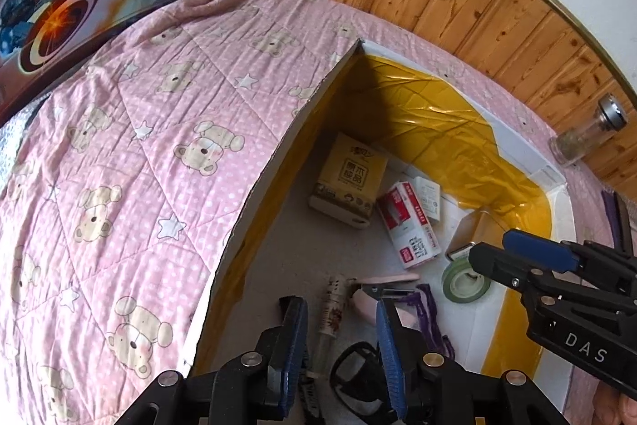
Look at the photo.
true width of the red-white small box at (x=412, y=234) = 37 millimetres.
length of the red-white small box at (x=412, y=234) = 70 millimetres.
